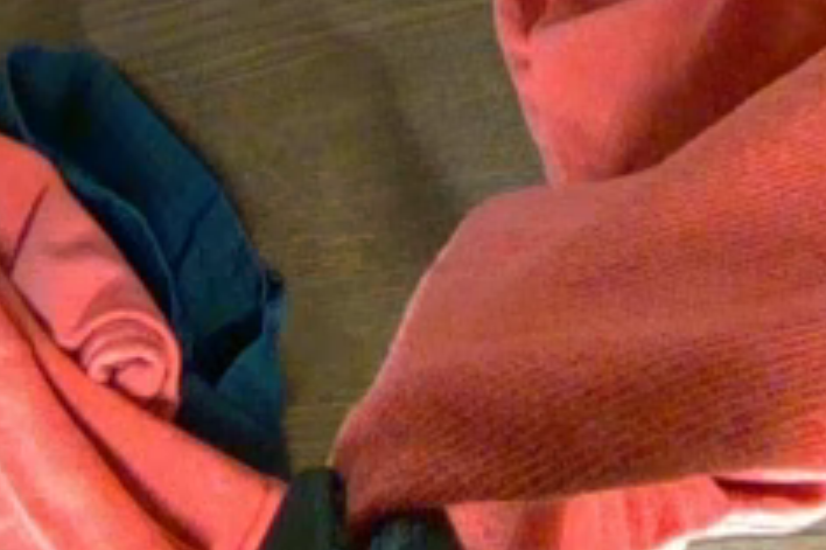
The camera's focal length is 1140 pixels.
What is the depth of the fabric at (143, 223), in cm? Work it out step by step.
Physical size ≈ 13.6 cm
Edge pixels: (23, 47), (282, 426)
Size in the image = √((282 - 23)² + (426 - 47)²) = 459 px
Distance = focal length · physical size / size in the image = 1140 · 13.6 / 459 = 33.8 cm
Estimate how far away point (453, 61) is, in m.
0.319
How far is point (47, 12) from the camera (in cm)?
40.3
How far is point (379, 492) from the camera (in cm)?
8.9
